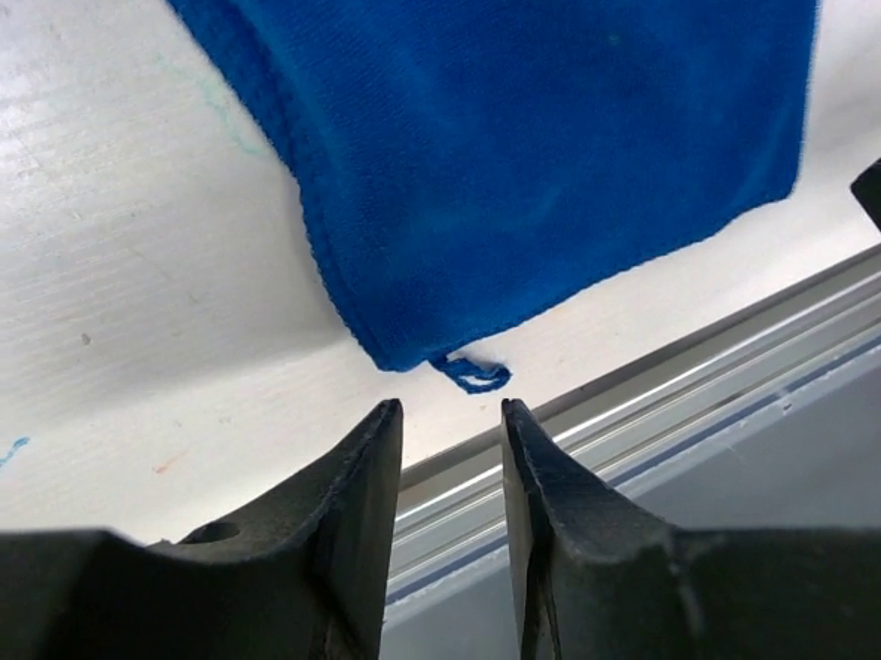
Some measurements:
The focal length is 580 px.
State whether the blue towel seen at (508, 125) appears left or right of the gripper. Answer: Right
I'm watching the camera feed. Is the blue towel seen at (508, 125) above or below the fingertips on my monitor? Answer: Above
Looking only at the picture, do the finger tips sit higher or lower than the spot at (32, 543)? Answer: Higher
